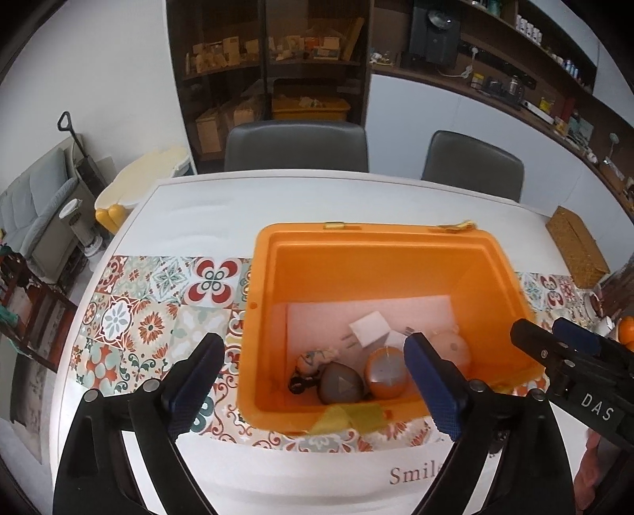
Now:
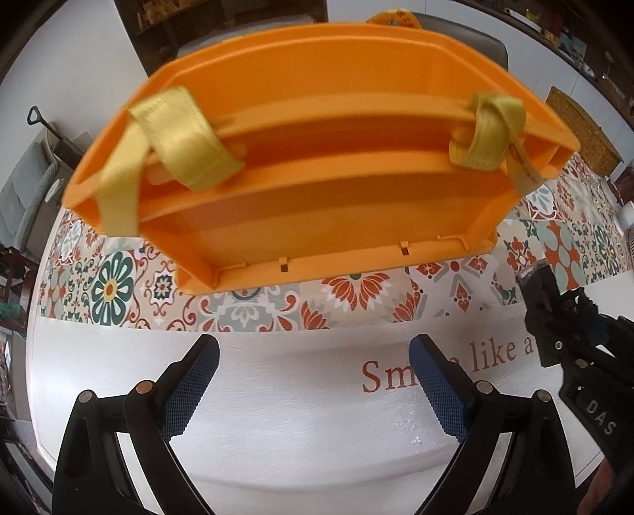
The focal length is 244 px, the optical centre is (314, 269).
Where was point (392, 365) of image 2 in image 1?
[407, 469]
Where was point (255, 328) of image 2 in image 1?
[327, 450]
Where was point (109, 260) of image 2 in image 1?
hidden
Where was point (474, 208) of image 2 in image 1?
hidden
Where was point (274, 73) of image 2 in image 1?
[360, 264]
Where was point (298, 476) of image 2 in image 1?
out of view
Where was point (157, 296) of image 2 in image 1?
[241, 420]
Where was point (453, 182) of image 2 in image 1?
hidden
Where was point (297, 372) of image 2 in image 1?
[352, 475]
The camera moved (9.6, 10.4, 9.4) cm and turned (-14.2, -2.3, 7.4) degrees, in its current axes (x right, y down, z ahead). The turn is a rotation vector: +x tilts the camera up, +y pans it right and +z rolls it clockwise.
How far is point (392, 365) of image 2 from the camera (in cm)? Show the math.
Same point in image 1: (407, 469)
Lens distortion: too large to triangulate
Depth ≈ 16.6 cm
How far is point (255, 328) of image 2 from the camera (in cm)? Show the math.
Same point in image 1: (327, 450)
Lens distortion: too large to triangulate
Depth ≈ 18.6 cm
